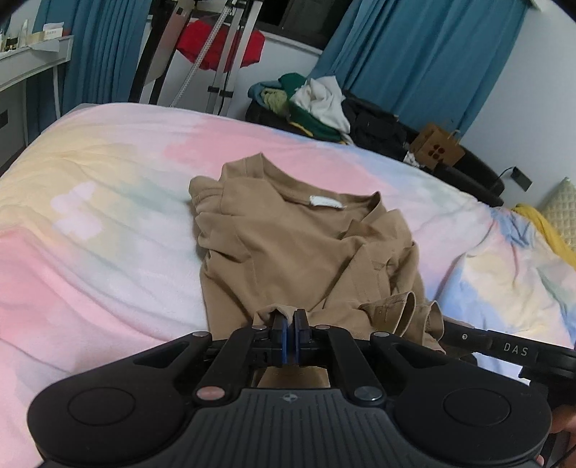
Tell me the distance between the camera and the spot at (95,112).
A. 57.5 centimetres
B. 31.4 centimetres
B. 31.4 centimetres
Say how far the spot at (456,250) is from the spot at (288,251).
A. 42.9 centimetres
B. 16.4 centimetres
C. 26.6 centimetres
A. 42.9 centimetres
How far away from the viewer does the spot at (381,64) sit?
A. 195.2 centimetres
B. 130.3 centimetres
B. 130.3 centimetres
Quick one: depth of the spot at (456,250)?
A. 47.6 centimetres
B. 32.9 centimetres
A. 47.6 centimetres
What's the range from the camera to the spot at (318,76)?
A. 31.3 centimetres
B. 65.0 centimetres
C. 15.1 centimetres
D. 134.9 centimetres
D. 134.9 centimetres
